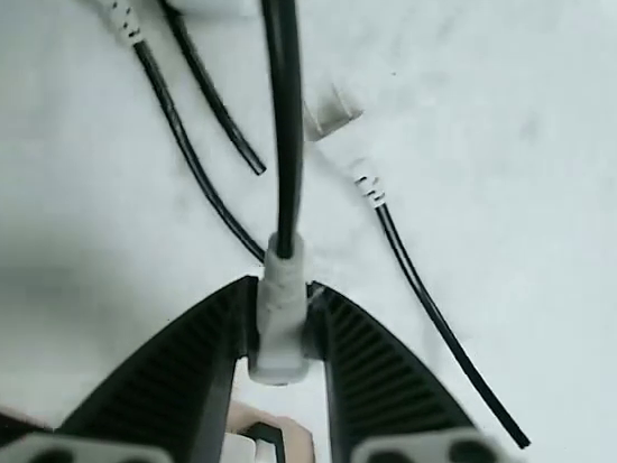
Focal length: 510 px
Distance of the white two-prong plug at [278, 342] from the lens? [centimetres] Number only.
12.5

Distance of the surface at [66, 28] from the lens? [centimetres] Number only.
18.8

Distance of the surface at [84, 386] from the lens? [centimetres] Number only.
24.5

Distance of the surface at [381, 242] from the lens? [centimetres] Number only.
22.5

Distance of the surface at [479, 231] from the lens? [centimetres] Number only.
22.5

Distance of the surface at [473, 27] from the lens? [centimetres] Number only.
19.5

